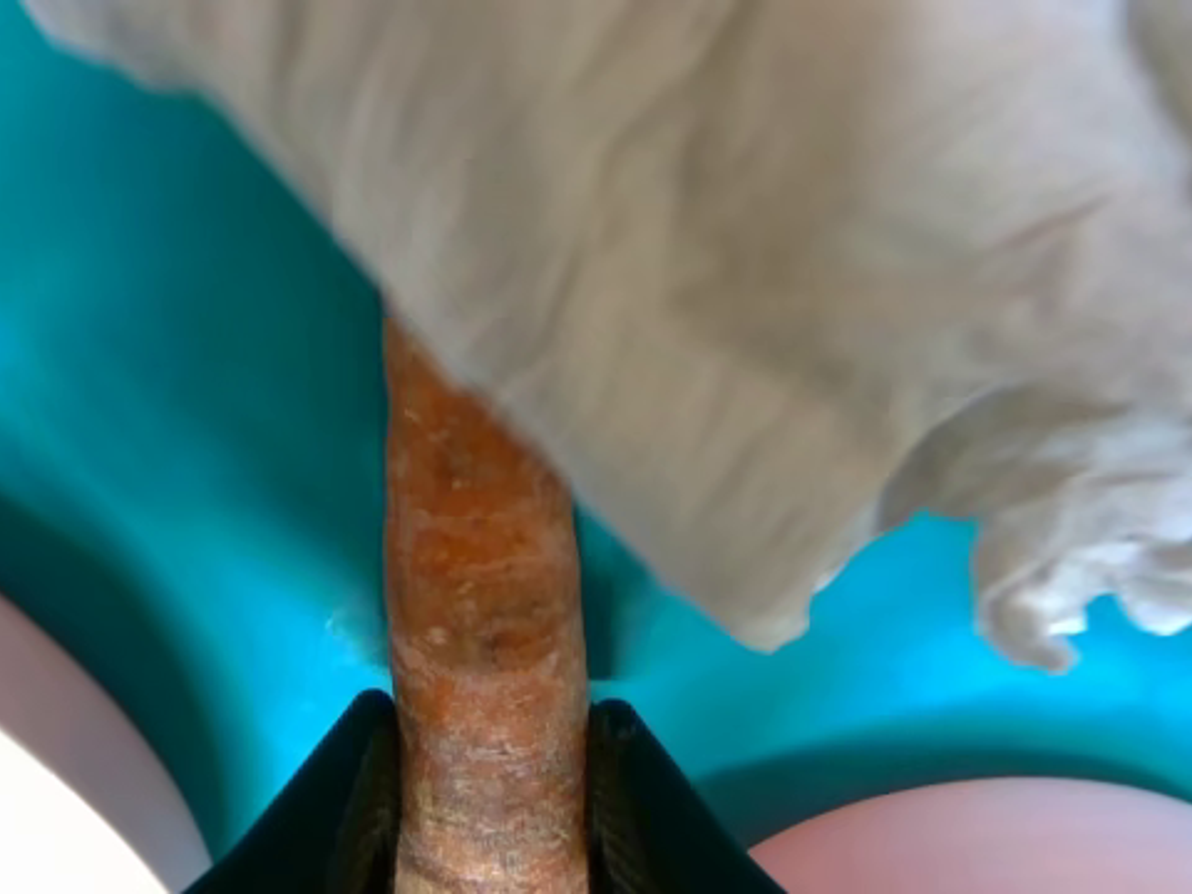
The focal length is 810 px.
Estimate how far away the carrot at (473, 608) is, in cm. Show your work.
Actual span: about 1.9 cm
Edges: (387, 611), (578, 605)
Span in the image = sqrt((578 - 387)^2 + (611 - 605)^2) = 191 px
Depth = focal length * actual span / span in the image = 810 * 1.9 / 191 = 8.1 cm
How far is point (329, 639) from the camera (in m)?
0.101
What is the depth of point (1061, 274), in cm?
6.2
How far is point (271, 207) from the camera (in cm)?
7.5
